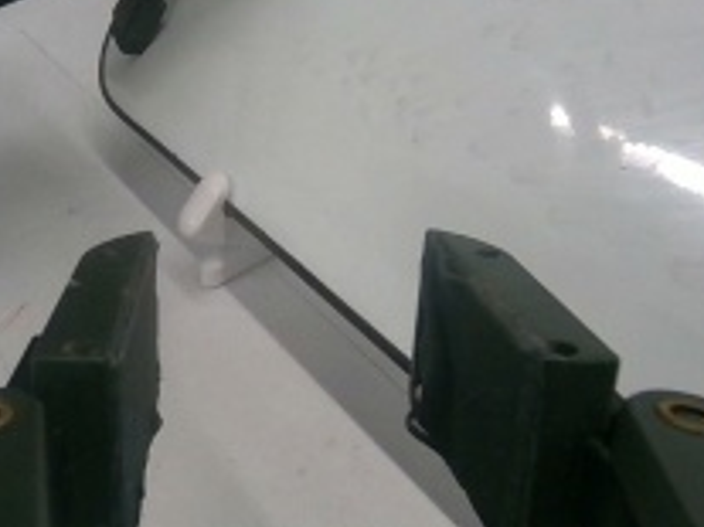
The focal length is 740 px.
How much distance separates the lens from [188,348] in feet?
0.752

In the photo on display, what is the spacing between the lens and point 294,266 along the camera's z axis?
0.677 feet

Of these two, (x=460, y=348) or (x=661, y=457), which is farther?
(x=460, y=348)

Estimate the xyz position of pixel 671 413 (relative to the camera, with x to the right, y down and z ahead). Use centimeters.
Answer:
(2.9, 1.4, 7.5)

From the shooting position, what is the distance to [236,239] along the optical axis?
0.793ft

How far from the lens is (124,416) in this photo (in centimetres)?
7.3

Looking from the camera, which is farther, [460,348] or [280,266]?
[280,266]

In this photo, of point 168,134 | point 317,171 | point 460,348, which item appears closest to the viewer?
point 460,348

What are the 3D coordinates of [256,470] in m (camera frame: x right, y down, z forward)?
(-0.026, 0.055, 0.196)

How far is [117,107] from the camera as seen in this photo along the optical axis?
0.921ft

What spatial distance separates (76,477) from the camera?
0.072 metres

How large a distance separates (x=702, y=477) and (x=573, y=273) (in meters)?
0.096

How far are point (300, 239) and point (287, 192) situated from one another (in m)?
0.017

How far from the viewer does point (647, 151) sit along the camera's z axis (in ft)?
0.517

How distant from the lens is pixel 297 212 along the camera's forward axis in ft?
0.689

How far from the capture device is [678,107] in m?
0.156

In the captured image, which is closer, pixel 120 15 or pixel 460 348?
pixel 460 348

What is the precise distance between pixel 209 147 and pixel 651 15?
0.133 m

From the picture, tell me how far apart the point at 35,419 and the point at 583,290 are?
0.394 ft

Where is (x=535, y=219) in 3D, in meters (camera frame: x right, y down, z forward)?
(0.038, -0.010, 0.168)

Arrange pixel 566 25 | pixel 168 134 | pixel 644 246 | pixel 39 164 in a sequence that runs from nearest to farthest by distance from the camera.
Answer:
pixel 644 246
pixel 566 25
pixel 168 134
pixel 39 164

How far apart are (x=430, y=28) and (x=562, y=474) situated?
14.3 centimetres

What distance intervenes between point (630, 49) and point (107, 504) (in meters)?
0.141
